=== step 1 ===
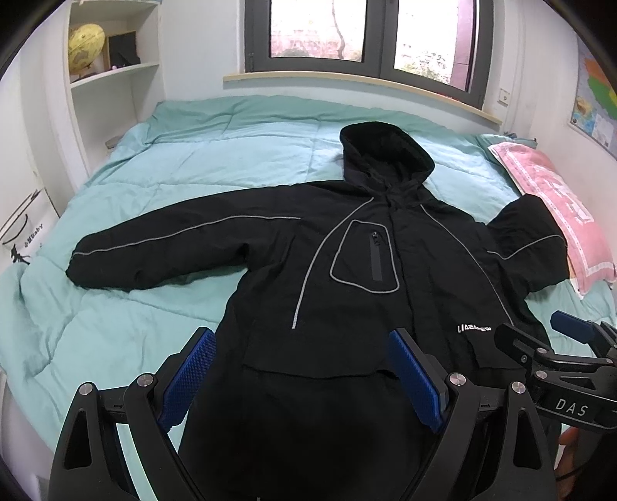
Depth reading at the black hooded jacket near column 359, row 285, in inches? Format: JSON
{"value_in": 10.9}
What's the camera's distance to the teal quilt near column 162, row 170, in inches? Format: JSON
{"value_in": 19.8}
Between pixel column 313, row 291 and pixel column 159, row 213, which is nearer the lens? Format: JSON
{"value": "pixel column 313, row 291"}
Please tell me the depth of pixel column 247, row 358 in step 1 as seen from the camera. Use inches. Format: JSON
{"value_in": 8.5}
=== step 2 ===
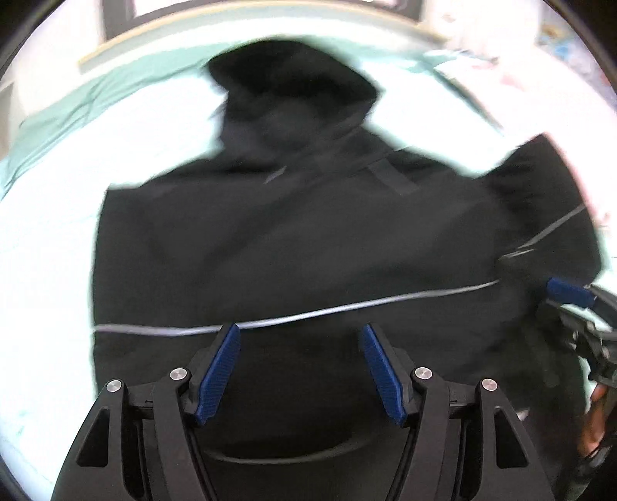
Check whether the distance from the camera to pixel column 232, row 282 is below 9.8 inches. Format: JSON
{"value": true}
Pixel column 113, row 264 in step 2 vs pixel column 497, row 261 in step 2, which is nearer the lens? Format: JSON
{"value": "pixel column 113, row 264 in step 2"}
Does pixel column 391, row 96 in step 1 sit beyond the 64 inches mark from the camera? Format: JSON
{"value": false}
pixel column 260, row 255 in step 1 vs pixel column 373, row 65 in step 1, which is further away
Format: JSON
{"value": "pixel column 373, row 65 in step 1"}
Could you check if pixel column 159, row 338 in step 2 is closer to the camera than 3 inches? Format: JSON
{"value": false}
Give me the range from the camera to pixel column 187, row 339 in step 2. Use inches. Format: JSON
{"value_in": 4.2}
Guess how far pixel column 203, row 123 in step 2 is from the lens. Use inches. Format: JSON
{"value_in": 9.9}
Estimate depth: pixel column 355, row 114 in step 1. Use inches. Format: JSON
{"value_in": 28.5}
